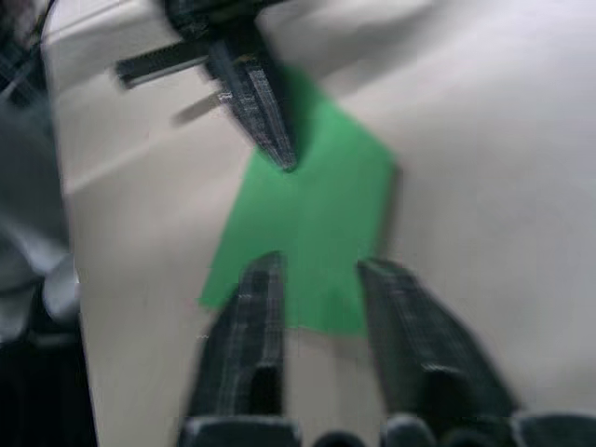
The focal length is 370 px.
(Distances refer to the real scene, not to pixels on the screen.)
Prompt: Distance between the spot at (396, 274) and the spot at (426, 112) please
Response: My estimate is 10.0cm.

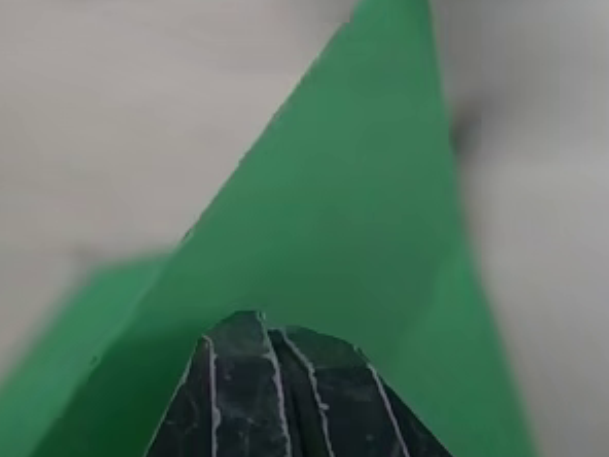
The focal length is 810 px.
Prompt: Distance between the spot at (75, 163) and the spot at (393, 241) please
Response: My estimate is 5.8cm.

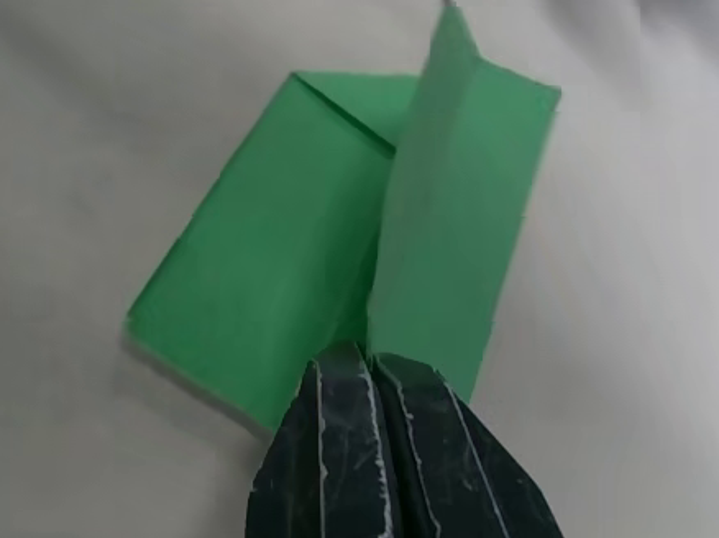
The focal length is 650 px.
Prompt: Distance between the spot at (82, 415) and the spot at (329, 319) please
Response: My estimate is 4.8cm.

